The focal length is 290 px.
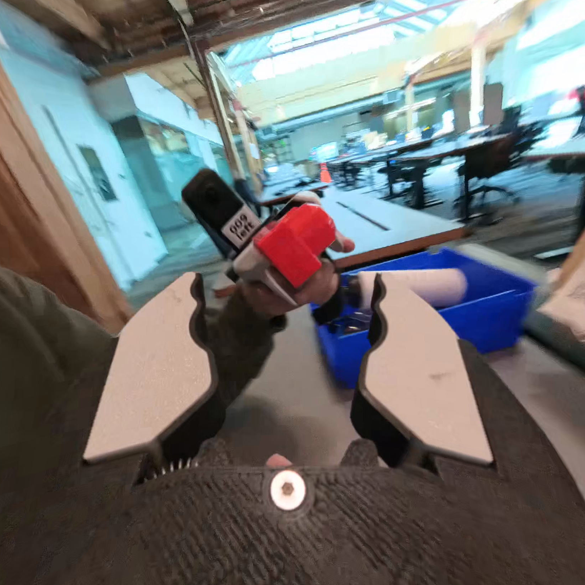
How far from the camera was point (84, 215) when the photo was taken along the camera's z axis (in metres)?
3.713

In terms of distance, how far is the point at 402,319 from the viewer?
96mm

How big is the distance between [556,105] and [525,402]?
595.0cm

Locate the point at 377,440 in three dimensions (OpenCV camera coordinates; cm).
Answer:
(2.1, 3.6, 7.1)

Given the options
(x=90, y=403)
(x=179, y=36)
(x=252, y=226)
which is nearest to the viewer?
(x=90, y=403)

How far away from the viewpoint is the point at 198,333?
93 millimetres

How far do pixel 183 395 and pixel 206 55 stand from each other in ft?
19.152

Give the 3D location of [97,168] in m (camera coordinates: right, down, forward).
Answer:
(-2.896, -1.829, 4.189)

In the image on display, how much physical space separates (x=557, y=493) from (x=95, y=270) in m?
1.025

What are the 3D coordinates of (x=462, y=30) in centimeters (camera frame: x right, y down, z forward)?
(291.7, -449.5, 495.7)

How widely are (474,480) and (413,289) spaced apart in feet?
1.618

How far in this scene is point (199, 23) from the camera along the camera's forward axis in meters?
4.235

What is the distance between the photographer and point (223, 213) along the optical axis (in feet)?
0.981

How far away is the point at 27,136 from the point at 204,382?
102.0 centimetres

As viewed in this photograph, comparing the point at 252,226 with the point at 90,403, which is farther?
the point at 252,226

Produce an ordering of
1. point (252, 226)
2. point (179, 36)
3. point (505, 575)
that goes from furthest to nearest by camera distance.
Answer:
1. point (179, 36)
2. point (252, 226)
3. point (505, 575)

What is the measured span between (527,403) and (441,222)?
26.60 inches

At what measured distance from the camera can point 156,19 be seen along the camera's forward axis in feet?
13.074

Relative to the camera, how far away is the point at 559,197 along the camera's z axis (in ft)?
10.362

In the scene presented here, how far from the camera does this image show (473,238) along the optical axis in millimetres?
2743

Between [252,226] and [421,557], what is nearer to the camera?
[421,557]

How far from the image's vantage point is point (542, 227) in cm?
255.5
